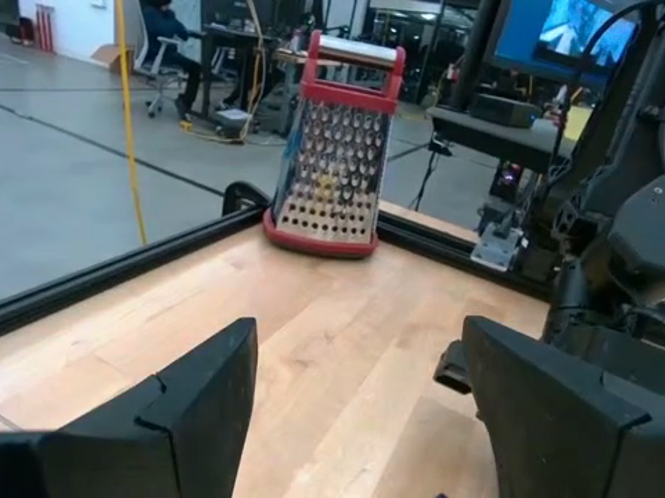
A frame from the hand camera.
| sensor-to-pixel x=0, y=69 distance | 5.1 m |
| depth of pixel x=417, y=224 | 0.7 m |
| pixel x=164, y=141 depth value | 3.8 m |
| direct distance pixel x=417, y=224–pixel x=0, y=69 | 6.3 m |
